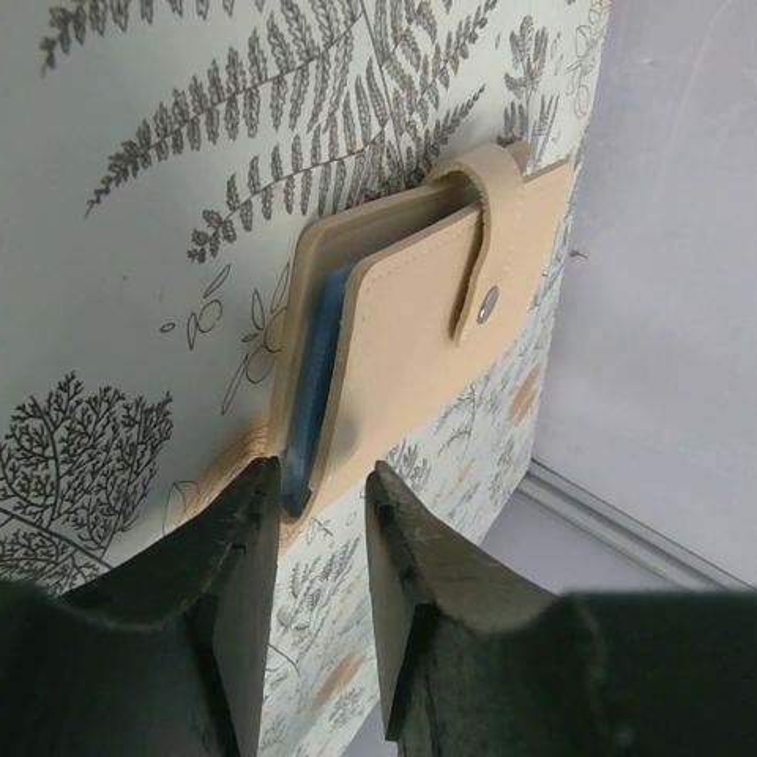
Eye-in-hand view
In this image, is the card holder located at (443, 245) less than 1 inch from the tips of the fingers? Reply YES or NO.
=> NO
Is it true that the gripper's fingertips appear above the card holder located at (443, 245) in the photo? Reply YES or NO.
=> NO
